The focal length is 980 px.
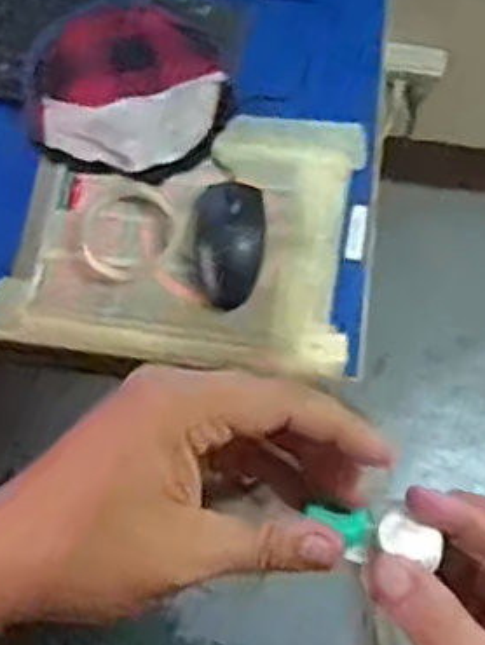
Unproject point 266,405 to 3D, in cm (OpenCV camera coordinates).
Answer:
(0.9, 3.1, 38.1)

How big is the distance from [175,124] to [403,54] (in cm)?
60.3

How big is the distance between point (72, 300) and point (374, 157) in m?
0.306

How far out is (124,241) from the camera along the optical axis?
2.801 feet

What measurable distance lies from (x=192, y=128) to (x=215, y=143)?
0.081ft

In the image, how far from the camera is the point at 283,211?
0.863 m

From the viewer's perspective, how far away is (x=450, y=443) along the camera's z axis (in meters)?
1.633

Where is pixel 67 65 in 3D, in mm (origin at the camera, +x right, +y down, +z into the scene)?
(-168, -246, 912)

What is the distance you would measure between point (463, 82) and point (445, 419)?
1.809 ft

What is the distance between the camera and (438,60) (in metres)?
1.359

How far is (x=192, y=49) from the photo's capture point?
0.892 metres

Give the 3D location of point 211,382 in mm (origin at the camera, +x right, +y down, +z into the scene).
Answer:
(-12, 23, 378)

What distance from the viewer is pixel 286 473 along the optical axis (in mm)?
437

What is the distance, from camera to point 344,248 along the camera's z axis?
863 mm

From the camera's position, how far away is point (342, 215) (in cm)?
87.5

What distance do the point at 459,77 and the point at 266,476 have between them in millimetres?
1235

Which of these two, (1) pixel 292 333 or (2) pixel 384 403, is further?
(2) pixel 384 403

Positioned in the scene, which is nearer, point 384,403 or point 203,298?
point 203,298

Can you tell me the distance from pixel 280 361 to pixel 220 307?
0.068 metres

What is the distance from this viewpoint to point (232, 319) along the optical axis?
0.823 m
